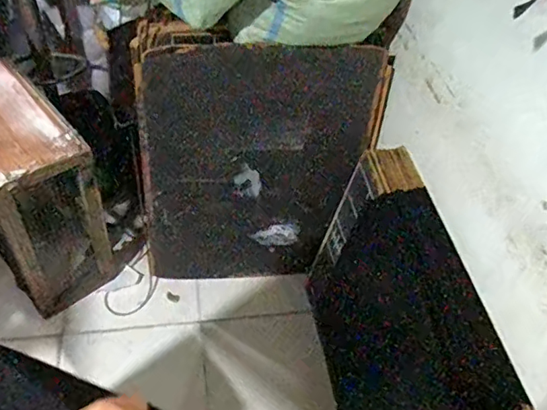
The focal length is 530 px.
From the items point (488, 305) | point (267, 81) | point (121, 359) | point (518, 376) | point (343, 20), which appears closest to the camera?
point (518, 376)

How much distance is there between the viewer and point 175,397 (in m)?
1.569

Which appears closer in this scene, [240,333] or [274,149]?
[274,149]

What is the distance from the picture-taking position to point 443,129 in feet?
3.837

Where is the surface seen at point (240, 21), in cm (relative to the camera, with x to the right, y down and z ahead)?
(-7.8, -43.2, 124.2)

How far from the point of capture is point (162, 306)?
1.641 m

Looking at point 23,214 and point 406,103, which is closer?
point 406,103

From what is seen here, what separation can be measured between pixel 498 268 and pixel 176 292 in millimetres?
995

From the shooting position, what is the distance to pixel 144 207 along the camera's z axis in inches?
59.98

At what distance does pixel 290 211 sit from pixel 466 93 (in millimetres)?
671

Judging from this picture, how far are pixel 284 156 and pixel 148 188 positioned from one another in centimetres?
39.8

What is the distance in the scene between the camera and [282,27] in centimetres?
120.0

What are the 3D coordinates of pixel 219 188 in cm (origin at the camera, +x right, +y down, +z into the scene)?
(-15.8, -4.7, 154.7)

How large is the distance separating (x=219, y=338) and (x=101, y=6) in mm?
1005

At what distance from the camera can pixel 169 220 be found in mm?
1570

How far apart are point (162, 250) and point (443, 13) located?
39.98 inches

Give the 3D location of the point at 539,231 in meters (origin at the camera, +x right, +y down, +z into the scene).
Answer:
(0.426, 0.043, 0.869)

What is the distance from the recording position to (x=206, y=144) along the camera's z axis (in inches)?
57.31

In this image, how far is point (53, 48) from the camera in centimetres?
189.4

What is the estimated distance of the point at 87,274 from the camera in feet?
5.758

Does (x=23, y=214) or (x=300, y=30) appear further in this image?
(x=23, y=214)

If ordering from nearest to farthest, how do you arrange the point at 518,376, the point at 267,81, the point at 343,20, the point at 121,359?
the point at 518,376 → the point at 343,20 → the point at 267,81 → the point at 121,359

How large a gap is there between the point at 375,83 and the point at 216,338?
89.3 cm
